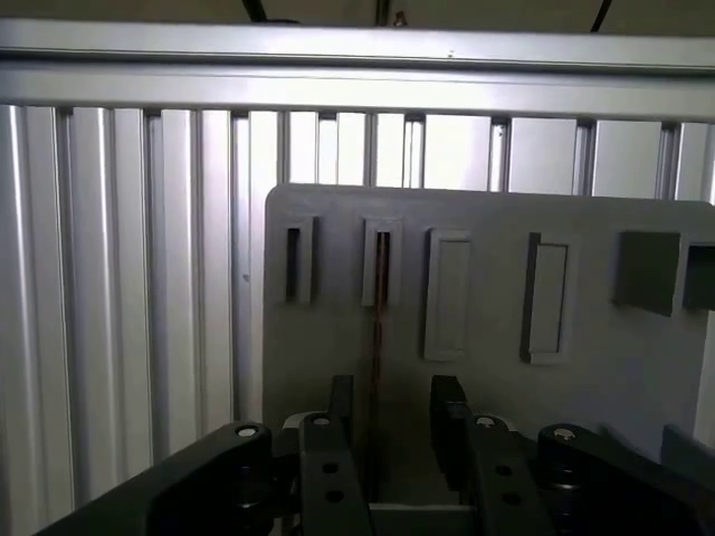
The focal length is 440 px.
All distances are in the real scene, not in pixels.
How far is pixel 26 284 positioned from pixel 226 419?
114mm

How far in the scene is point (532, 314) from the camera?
195mm

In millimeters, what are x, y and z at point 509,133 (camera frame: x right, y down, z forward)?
(69, -63, 200)

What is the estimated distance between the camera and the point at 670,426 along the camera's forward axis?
0.207 metres

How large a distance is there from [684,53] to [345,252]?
17.6 cm

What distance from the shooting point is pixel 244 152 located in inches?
7.94

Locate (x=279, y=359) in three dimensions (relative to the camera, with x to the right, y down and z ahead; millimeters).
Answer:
(-36, 39, 202)

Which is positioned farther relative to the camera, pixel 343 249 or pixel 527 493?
pixel 343 249

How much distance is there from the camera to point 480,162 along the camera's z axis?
200 mm

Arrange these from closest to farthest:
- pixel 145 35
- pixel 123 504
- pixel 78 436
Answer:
pixel 123 504 → pixel 145 35 → pixel 78 436

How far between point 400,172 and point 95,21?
0.491 ft

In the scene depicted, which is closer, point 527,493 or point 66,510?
point 527,493

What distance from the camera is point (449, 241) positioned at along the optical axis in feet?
0.623

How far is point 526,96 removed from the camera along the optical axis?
0.649 ft

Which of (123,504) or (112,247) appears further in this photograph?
(112,247)

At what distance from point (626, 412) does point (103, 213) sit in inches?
10.32

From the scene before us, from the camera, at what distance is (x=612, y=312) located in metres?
0.202

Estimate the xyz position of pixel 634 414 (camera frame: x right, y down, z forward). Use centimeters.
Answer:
(13.1, 6.8, 20.8)

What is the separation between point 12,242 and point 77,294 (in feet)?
0.123

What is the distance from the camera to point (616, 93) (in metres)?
0.198

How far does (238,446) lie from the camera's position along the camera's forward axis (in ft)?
0.321

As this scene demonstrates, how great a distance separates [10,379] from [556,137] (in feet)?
0.924

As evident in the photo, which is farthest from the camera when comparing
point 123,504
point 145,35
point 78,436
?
point 78,436
